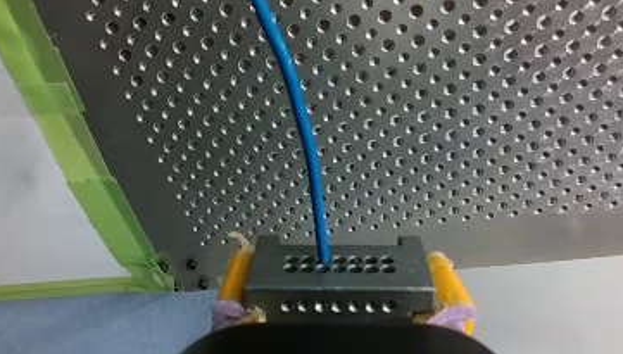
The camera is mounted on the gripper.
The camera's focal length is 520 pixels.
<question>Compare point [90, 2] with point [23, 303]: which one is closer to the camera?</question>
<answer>point [90, 2]</answer>
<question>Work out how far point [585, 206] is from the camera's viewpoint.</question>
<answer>431 mm</answer>
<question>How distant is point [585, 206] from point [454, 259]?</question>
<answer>122 mm</answer>
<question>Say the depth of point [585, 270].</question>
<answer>567 mm</answer>
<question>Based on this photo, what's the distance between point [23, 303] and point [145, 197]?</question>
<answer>267 mm</answer>
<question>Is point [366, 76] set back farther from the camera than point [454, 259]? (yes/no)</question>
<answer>no</answer>
